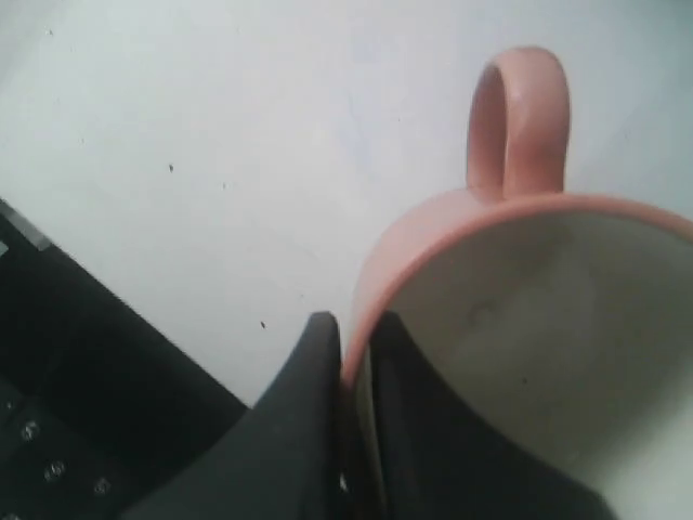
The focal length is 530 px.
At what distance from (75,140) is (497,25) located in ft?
0.722

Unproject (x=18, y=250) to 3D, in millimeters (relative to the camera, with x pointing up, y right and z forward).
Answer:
(-7, -172, 284)

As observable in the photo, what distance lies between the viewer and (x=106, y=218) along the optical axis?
0.283 m

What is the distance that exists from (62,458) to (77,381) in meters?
0.044

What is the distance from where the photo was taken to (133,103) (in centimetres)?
27.3

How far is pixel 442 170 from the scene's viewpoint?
275mm

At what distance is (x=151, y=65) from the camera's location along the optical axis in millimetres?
269

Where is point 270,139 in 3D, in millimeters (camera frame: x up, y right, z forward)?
(51, -38, 274)

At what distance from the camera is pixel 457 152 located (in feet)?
0.897

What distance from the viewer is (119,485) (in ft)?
0.979

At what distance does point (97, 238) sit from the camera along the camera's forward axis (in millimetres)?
285

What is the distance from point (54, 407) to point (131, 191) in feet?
0.419

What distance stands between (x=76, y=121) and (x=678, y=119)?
305 millimetres

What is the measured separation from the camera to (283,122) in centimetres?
27.3

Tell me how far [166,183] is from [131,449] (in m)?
0.148

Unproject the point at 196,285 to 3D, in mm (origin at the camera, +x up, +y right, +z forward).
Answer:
(-26, -80, 288)

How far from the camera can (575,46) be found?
26.4cm

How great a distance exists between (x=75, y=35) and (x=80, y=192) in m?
0.078
